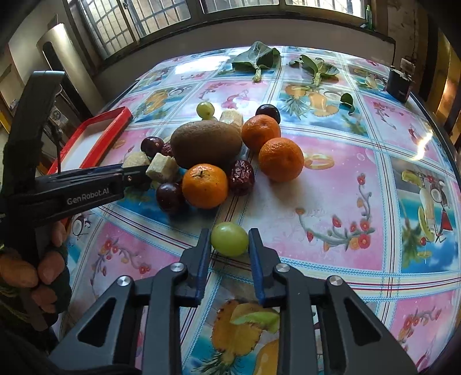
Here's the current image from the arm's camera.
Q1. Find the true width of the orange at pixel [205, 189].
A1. 0.035 m

